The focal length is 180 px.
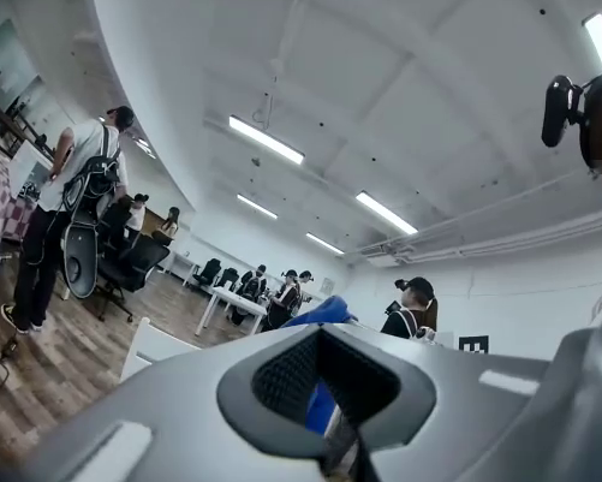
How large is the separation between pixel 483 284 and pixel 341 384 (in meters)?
3.943

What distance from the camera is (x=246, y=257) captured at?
5.549 meters

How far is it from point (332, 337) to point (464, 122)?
10.105 ft

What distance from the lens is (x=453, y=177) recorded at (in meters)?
2.362

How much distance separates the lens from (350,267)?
6155mm

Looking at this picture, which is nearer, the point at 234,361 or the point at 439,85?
the point at 234,361

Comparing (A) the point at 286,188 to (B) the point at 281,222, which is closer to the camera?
(A) the point at 286,188

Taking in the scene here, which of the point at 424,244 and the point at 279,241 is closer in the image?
the point at 424,244

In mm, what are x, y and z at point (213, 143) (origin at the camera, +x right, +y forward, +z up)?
(-2177, 3937, 2353)

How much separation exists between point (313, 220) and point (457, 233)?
3.890 m

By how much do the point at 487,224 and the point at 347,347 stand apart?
4.129m

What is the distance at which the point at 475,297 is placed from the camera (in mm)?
2332

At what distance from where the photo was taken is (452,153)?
6.746 feet

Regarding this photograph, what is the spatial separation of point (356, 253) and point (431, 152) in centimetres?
351.3

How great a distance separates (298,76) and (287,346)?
3.149m

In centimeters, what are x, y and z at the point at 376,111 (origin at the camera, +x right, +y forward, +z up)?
(105.2, 211.7, 186.7)

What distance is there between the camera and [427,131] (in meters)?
2.004

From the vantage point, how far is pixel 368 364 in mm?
67

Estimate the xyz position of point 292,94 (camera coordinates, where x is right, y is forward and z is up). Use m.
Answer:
(-0.173, 2.375, 2.288)

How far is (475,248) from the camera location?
225.4 cm

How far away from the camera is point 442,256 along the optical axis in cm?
295.9

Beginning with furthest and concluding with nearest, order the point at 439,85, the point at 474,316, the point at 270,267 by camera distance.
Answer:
the point at 270,267 > the point at 474,316 > the point at 439,85

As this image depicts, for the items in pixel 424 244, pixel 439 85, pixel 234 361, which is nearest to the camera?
pixel 234 361
